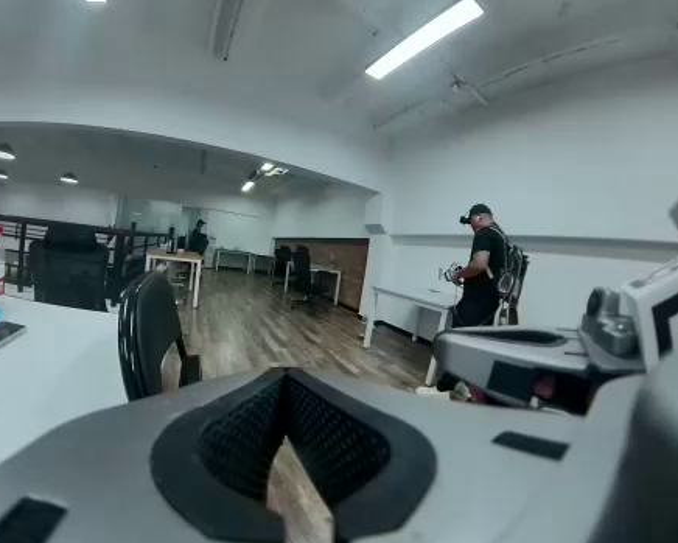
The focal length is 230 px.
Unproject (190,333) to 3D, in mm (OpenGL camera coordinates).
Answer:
(-1560, -708, -2172)

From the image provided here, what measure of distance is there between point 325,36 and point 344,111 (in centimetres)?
129.8

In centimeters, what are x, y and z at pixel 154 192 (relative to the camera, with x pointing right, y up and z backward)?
(-396.8, 173.6, -394.9)

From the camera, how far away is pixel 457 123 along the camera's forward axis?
286.8cm

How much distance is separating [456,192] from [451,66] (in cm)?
152.9

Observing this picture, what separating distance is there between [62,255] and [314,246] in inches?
203.69

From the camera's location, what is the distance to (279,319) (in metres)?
3.361

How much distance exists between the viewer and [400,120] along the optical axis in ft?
10.960

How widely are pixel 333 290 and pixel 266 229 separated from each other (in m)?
2.307

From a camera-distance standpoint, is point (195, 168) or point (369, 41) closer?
point (369, 41)

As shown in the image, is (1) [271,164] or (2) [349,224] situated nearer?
(1) [271,164]

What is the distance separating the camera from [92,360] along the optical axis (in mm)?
317

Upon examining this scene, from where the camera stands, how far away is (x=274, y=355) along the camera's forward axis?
221.2cm

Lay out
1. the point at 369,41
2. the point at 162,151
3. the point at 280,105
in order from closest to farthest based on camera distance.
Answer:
1. the point at 369,41
2. the point at 280,105
3. the point at 162,151

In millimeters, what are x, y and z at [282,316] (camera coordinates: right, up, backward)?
(-865, -717, -3578)

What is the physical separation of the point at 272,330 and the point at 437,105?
3789mm

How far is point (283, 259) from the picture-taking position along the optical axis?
558.3cm

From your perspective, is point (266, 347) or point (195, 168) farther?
point (195, 168)

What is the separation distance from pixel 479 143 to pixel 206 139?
342.7 cm

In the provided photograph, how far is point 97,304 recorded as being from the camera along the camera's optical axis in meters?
0.981

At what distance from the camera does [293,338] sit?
9.053ft

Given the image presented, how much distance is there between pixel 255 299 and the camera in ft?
14.035

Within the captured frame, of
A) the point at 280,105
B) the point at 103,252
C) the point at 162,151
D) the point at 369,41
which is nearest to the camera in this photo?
the point at 103,252
